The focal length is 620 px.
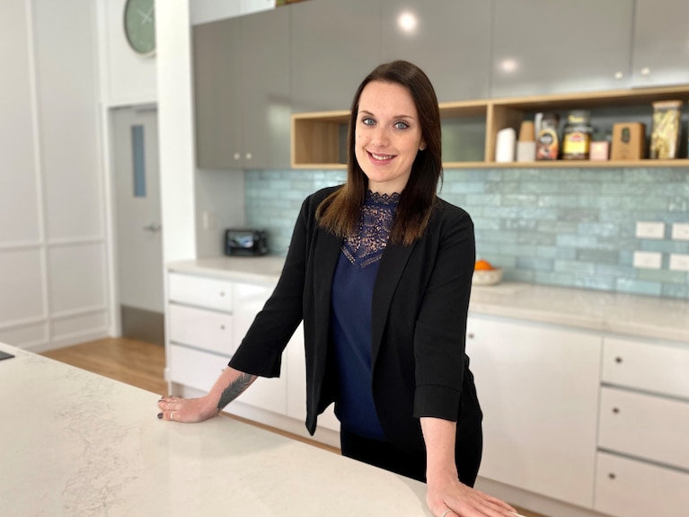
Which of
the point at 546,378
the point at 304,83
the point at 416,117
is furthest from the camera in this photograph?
the point at 304,83

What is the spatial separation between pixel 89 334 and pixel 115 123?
1.79 meters

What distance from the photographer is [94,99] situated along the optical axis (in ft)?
16.9

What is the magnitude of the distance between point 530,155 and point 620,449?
131 centimetres

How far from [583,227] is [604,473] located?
1165mm

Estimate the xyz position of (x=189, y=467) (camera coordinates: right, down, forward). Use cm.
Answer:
(-28, 38, 114)

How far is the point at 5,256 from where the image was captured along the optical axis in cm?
470

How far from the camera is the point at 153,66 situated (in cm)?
476

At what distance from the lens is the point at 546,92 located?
8.82ft

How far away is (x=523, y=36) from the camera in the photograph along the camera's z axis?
272cm

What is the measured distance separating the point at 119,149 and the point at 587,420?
4.26 metres

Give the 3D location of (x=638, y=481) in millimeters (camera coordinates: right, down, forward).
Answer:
(1122, 851, 2337)

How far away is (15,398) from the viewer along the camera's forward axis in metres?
1.47

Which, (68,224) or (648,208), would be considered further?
(68,224)

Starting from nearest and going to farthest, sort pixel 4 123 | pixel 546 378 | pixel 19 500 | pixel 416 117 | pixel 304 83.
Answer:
pixel 19 500, pixel 416 117, pixel 546 378, pixel 304 83, pixel 4 123

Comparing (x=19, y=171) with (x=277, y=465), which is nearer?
(x=277, y=465)

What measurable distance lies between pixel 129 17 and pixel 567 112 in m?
3.56

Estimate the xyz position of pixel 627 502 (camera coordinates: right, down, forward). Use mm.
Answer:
(1095, 942, 2368)

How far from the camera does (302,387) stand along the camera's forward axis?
10.9ft

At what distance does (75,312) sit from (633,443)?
4.42m

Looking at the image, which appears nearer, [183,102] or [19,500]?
[19,500]

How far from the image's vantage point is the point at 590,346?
7.83ft

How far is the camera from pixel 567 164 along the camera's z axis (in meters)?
2.71
